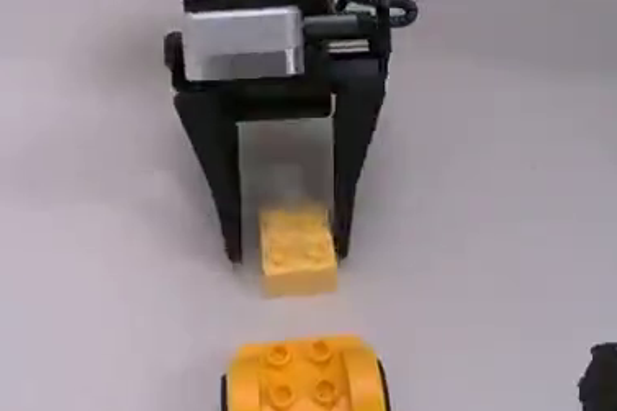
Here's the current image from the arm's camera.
What forward distance along the tool axis separates the fingertips from the yellow block at 300,262 (cm)? Digits only.
Answer: 16.3
For alignment with the yellow block at 300,262, is a rightward move of the end effector required? (Y/N)
Answer: Y
